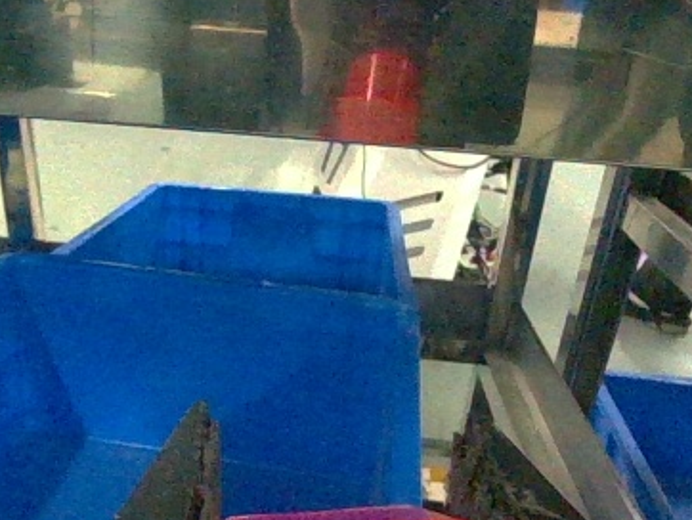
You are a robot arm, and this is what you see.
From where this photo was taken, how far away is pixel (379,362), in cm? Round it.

58 centimetres

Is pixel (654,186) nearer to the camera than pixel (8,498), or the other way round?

pixel (8,498)

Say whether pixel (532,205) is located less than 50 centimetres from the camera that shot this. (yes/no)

no

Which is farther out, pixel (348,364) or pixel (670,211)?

pixel (670,211)

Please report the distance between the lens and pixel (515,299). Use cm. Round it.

94 centimetres

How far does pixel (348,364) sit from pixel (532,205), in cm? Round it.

42 centimetres

